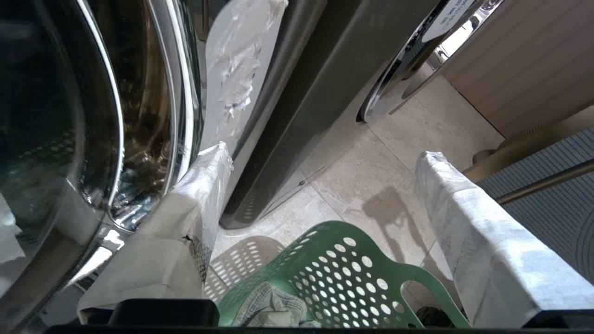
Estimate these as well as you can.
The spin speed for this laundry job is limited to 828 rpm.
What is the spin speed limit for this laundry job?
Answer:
828 rpm
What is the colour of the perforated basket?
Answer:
Green
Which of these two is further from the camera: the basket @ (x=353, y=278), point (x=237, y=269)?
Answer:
Point (x=237, y=269)
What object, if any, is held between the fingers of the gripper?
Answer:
No object is held.
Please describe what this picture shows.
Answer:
The picture shows a perforated plastic basket with some fabric in it on a tiled floor, beside laundry machines with round doors, seen between two gripper fingers with pale wrapping.
